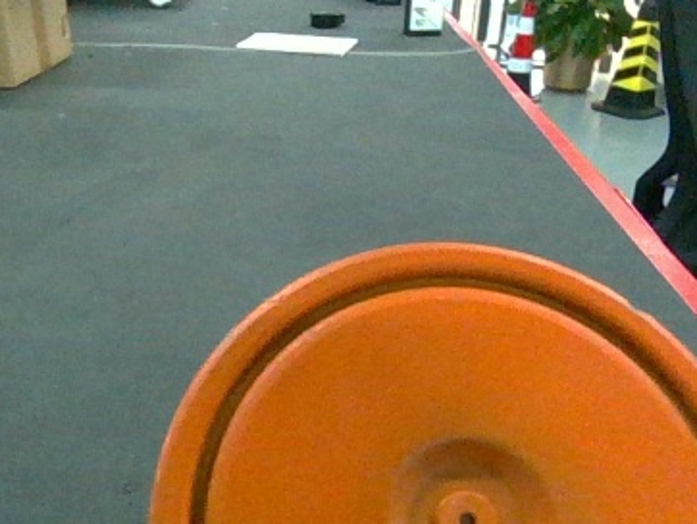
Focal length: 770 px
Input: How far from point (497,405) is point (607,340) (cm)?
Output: 1.0 centimeters.
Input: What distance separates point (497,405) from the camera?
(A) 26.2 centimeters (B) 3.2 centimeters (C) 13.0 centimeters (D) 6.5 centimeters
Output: (D)
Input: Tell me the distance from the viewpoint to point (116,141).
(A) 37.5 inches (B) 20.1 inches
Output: (A)
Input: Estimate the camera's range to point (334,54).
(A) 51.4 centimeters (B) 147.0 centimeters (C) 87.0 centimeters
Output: (B)
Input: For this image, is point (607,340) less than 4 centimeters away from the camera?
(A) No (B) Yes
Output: (A)
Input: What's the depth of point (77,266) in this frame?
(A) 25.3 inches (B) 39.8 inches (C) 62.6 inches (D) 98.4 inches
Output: (A)
